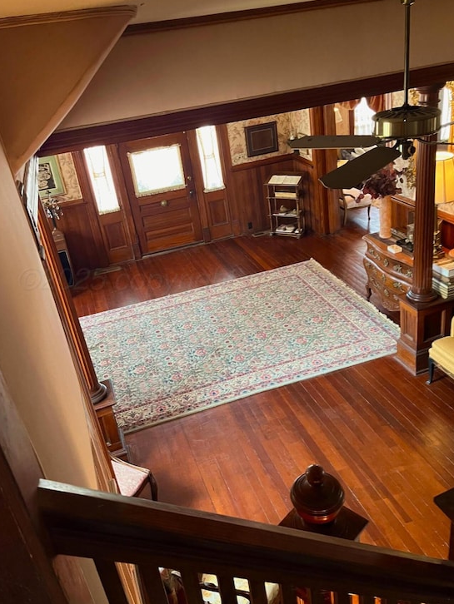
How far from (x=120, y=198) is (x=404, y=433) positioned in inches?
207

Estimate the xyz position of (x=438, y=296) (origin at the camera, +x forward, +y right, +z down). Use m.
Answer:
(4.32, 1.81, -0.05)

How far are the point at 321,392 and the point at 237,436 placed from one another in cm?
86

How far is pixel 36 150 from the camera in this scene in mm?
1726

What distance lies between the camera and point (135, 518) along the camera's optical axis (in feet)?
2.18

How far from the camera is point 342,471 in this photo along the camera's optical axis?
11.9 ft

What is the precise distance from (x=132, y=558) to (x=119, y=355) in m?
4.80

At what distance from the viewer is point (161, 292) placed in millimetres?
6685

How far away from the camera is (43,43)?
161 centimetres

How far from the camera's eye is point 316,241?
7423 millimetres

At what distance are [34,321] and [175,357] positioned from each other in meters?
4.13

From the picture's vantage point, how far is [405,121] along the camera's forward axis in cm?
180

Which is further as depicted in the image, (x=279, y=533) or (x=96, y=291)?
(x=96, y=291)

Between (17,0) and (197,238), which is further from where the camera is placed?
(197,238)

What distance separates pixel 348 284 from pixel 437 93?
119 inches

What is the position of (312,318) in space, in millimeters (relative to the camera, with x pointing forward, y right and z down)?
(5526, 938, 175)

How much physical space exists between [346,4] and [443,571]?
2.43m

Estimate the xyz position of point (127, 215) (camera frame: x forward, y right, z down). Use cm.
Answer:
(755, -149, -131)

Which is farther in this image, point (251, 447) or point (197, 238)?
point (197, 238)

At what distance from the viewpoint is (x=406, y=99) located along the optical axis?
2061 millimetres

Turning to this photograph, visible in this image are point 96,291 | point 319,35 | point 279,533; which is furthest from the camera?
point 96,291

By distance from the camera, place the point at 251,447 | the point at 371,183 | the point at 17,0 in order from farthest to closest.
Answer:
1. the point at 371,183
2. the point at 251,447
3. the point at 17,0

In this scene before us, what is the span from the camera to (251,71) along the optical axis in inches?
95.1
